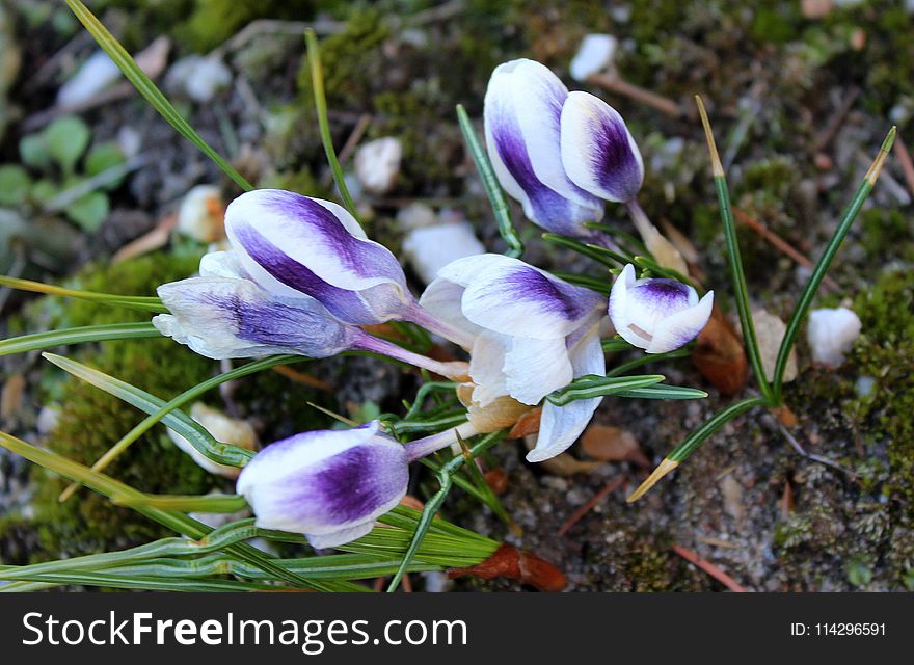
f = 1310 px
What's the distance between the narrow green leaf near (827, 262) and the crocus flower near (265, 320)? About 10.7 centimeters, straight-line.
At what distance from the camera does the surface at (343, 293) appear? About 22.8 centimeters from the camera.
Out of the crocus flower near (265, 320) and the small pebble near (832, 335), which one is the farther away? The small pebble, I'd say.
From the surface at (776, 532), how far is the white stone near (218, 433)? It comes to 12.4 centimeters.
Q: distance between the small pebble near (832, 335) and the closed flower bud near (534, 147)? roughly 8.6 centimeters
